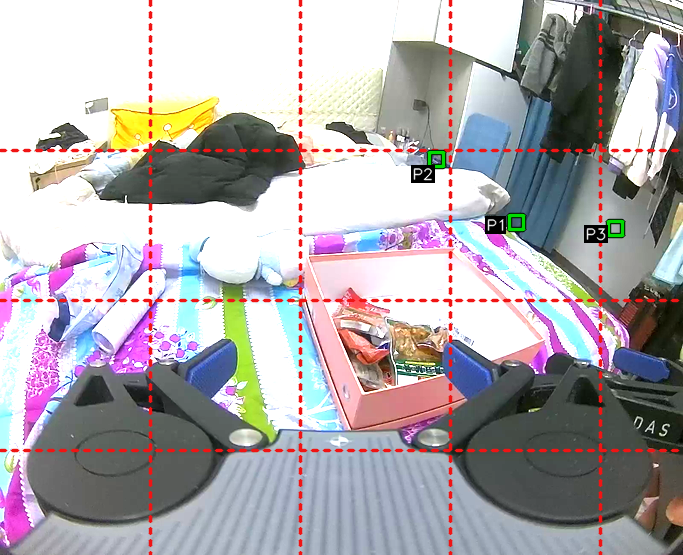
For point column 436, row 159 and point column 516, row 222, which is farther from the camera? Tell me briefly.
Point column 516, row 222 is the farther one.
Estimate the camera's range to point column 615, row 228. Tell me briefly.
Point column 615, row 228 sits about 1.68 metres away.
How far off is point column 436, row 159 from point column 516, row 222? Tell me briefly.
The distance is about 0.97 metres.
